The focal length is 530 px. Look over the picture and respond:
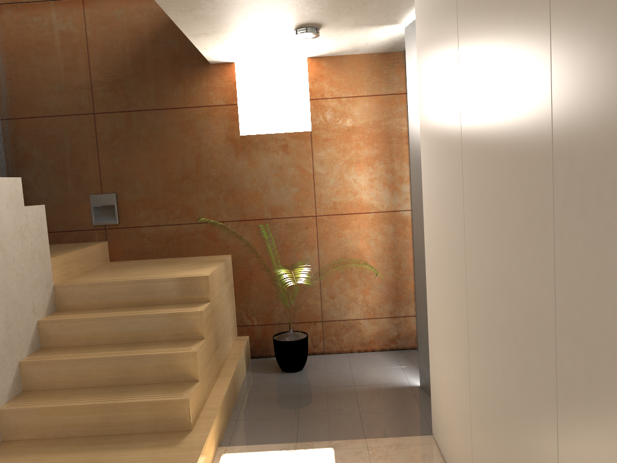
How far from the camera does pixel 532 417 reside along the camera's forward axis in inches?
60.8

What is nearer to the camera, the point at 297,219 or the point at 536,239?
the point at 536,239

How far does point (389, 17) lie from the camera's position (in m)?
3.44

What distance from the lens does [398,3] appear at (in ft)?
10.4

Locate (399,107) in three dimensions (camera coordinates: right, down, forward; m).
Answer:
(0.76, -1.03, 4.45)

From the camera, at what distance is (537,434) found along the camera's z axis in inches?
59.9

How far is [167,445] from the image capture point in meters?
2.76

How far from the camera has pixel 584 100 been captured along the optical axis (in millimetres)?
1150

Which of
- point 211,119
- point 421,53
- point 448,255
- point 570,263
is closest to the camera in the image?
point 570,263

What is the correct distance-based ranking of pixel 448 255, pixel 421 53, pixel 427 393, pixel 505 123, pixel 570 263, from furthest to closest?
pixel 427 393
pixel 421 53
pixel 448 255
pixel 505 123
pixel 570 263

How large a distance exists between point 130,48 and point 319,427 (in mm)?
3324

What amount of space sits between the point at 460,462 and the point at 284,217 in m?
2.58

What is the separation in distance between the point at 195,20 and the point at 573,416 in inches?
115

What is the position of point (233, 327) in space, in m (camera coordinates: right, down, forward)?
(-0.63, 0.80, 4.46)

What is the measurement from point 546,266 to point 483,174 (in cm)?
55

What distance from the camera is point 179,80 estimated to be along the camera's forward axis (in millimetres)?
4441

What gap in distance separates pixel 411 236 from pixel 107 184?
262 centimetres

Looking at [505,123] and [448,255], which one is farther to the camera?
[448,255]

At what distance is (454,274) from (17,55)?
13.3 feet

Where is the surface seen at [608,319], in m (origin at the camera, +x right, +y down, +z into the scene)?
(0.62, 0.18, 1.11)

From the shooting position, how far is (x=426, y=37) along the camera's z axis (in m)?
2.59

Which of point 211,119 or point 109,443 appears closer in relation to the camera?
point 109,443

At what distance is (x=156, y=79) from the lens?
14.6 ft
